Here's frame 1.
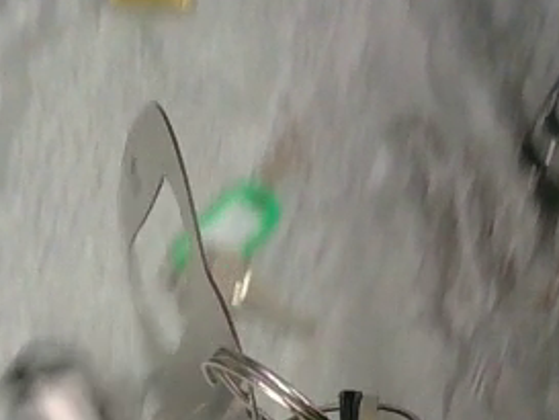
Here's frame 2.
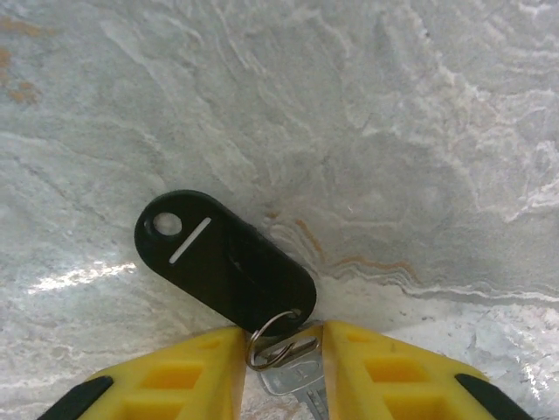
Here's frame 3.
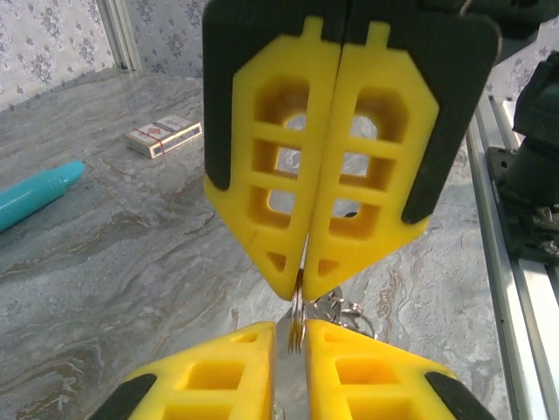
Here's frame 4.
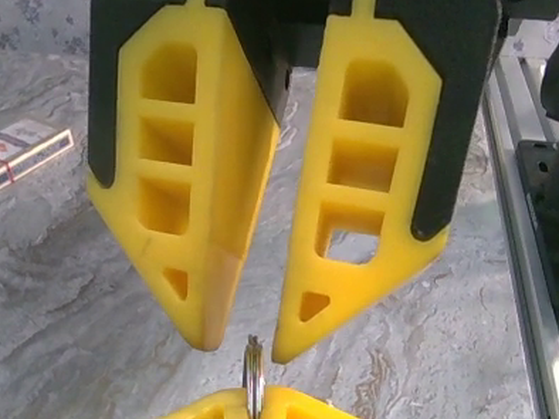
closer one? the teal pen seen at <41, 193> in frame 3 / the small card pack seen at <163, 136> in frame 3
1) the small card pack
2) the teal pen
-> 2
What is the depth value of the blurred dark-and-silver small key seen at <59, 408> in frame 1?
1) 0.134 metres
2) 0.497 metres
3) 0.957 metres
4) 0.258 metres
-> 4
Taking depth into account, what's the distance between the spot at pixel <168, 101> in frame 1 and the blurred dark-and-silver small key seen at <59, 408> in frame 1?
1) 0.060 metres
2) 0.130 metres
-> 2
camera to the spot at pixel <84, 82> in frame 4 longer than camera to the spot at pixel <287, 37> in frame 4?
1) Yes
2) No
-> 1
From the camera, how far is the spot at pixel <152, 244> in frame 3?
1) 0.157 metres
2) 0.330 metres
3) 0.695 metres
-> 2
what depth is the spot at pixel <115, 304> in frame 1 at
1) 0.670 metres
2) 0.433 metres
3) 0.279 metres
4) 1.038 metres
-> 3
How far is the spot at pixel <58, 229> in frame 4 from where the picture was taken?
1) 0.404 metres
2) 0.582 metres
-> 1
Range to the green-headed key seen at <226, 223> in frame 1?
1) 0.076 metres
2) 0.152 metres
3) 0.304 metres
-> 3
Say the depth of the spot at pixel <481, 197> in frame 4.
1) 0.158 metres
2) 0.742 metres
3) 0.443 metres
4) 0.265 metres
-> 3
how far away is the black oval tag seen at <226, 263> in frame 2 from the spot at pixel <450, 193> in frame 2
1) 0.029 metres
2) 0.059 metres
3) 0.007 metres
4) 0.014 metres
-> 2
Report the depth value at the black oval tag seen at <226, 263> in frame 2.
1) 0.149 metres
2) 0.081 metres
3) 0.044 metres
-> 2
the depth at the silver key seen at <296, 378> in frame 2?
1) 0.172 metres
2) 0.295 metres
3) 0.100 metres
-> 3
